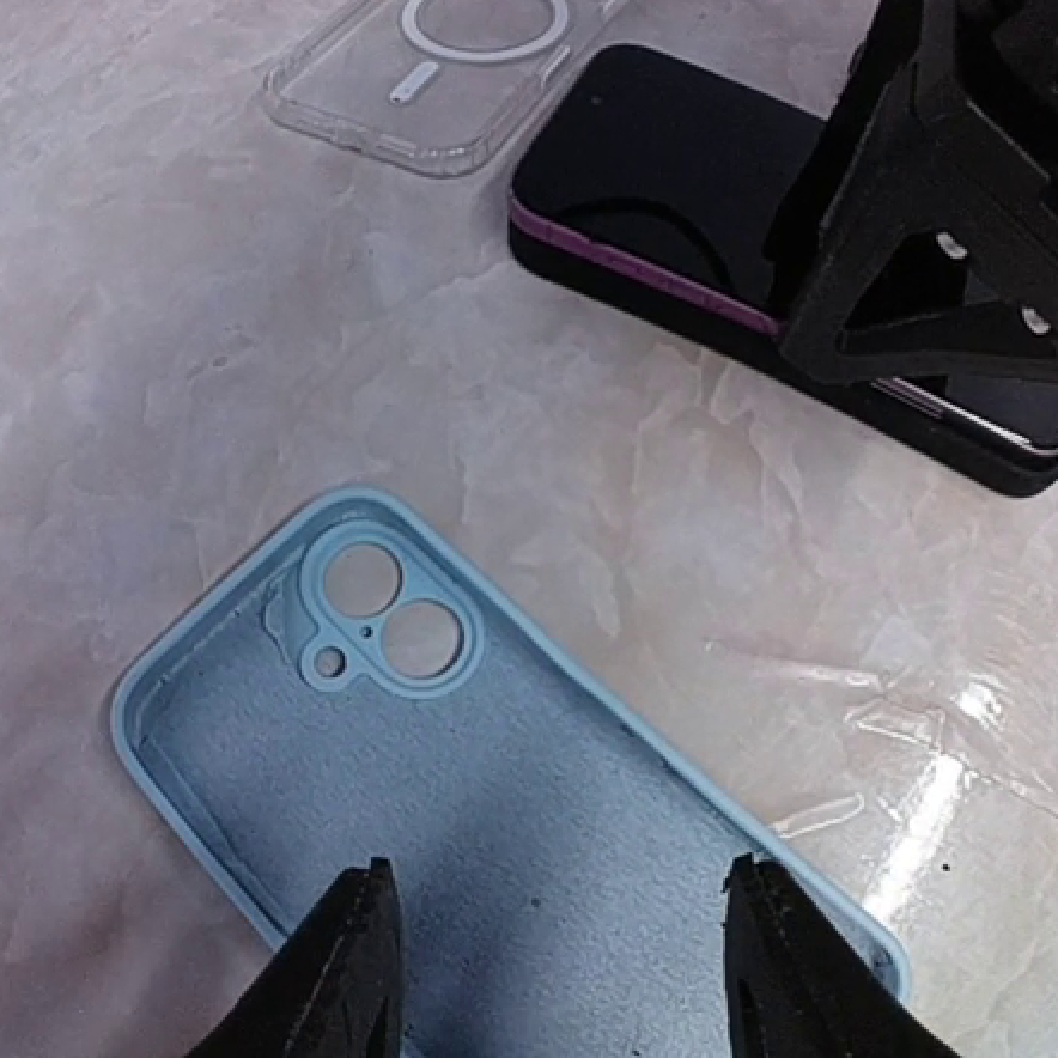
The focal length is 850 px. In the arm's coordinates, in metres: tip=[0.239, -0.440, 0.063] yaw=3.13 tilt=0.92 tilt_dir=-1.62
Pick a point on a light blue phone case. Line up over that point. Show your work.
Light blue phone case: at (561, 853)
Where the gripper would land: (546, 894)
Error right in the picture ≈ 0.003 m
Error up in the picture ≈ 0.008 m
Picture right, in the arm's axes = (cos(yaw), sin(yaw)) = (cos(3.13), sin(3.13)) = (-1.000, 0.012)
Picture up, in the arm's axes = (-sin(yaw), cos(yaw)) = (-0.012, -1.000)
Move = error right × picture right + error up × picture up = 0.003 × (-1.000, 0.012) + 0.008 × (-0.012, -1.000) = (-0.003, -0.008) m
Target = tip + move = (0.239, -0.440) + (-0.003, -0.008) = (0.236, -0.448) m
Length of the move = √((-0.003)² + (-0.008)²) = 0.009 m
Already lined up (within 0.02 m)? 0.009 < 0.02, so yes
